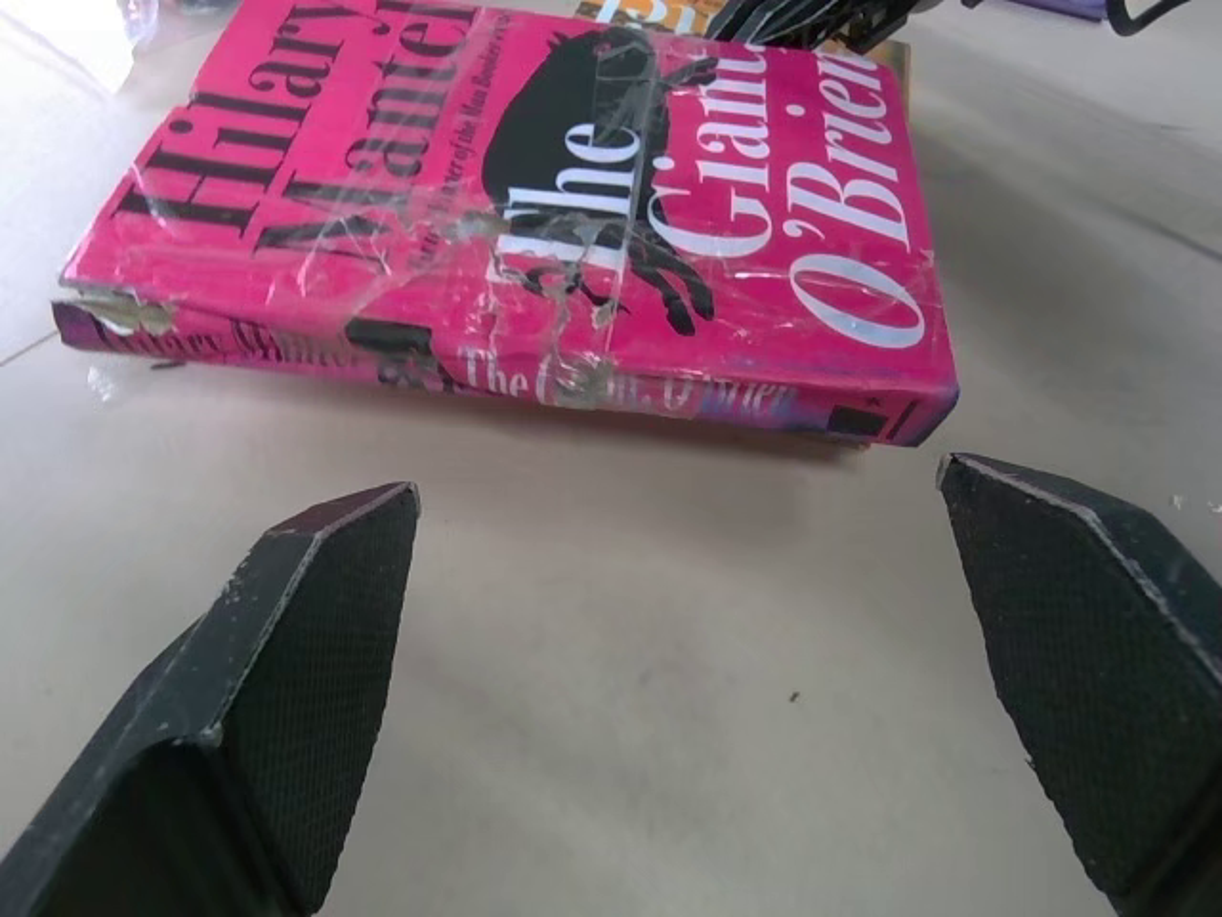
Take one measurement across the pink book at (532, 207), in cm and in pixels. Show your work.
Actual span ≈ 20.9 cm
Endpoints: (137, 159), (932, 257)
Apparent span = √((932 − 137)² + (257 − 159)²) = 801 px
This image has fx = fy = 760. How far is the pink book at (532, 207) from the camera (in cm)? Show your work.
Depth = focal length × actual span ÷ apparent span = 760 × 20.9 ÷ 801 = 19.8 cm
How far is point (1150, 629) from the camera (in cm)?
6.3
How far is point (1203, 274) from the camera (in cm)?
30.2
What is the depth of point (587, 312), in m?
0.174
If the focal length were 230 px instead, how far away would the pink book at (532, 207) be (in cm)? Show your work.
Depth = focal length × actual span ÷ apparent span = 230 × 20.9 ÷ 801 = 6.0 cm
